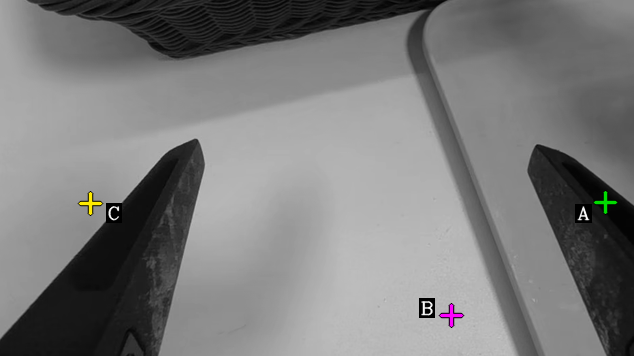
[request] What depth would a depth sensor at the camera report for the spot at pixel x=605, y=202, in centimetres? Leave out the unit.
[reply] 9.3
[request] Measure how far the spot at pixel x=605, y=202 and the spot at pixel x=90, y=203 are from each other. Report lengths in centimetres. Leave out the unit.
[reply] 26.2
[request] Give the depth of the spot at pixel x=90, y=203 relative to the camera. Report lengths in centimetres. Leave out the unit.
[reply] 26.5
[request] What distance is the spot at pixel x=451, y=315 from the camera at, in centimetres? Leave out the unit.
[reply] 23.5
